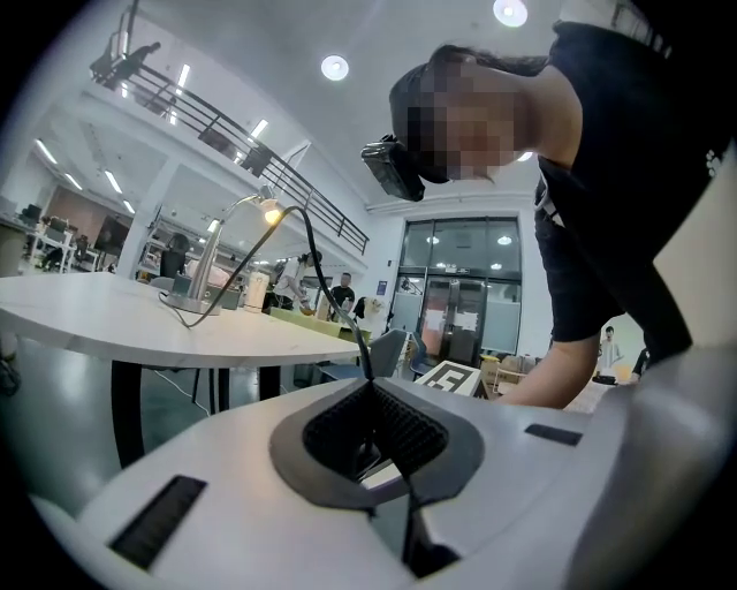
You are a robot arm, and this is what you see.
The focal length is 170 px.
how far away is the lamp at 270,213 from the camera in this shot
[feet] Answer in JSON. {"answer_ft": 1.7}
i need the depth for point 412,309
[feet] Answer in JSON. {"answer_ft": 15.7}
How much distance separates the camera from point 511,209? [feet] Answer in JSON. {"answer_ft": 12.0}
